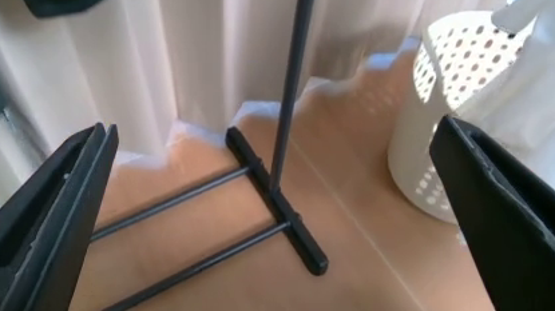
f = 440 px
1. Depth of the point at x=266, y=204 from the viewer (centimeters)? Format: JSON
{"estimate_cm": 98.9}
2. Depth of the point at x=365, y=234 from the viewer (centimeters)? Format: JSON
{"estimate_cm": 97.4}
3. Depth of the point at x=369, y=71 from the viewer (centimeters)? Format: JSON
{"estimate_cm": 129.7}
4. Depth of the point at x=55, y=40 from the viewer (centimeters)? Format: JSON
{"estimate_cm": 67.5}
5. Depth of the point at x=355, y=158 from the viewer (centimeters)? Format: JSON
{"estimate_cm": 109.6}
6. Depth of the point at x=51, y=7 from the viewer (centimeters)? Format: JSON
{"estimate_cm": 41.8}
